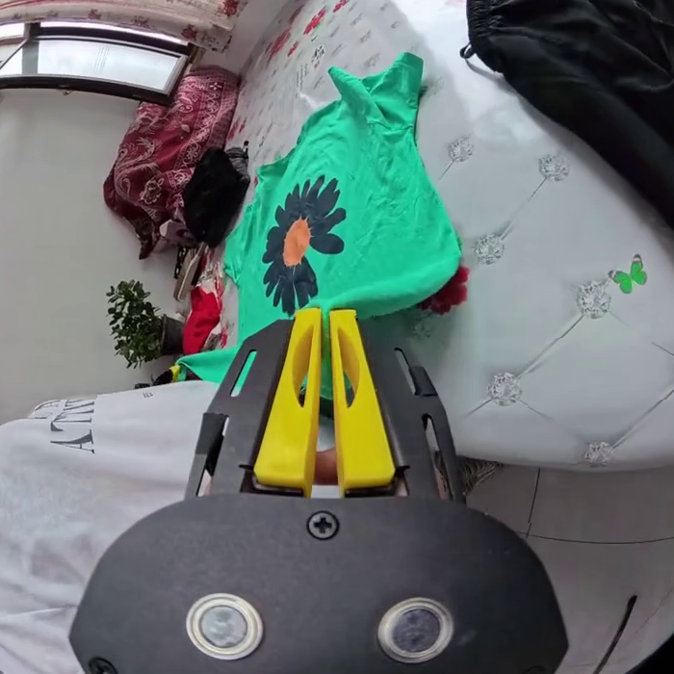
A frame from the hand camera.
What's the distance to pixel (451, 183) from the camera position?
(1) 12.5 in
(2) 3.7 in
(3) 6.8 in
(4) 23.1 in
1

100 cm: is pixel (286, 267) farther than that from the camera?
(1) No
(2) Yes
1

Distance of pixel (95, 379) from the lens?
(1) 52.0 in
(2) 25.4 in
1

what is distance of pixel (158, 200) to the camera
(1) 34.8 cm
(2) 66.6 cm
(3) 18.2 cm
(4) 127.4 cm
4

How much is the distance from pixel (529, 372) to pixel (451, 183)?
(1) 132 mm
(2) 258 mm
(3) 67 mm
2

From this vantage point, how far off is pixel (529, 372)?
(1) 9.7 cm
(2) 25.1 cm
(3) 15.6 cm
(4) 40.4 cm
2

